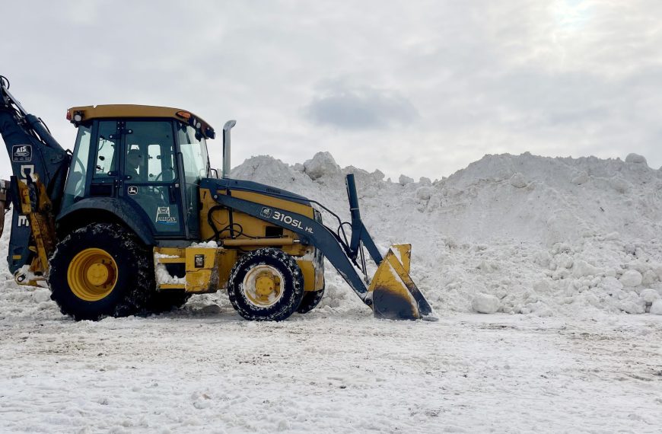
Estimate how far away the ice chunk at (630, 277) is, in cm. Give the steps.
Edge pixels: (619, 278), (642, 278)
Real span ≈ 37.2 cm
Span in pixels = 642 - 619 = 23 px
Focal length ≈ 560 px
Depth = focal length * real span / span in pixels = 560 * 37.2 / 23 = 905.7 cm
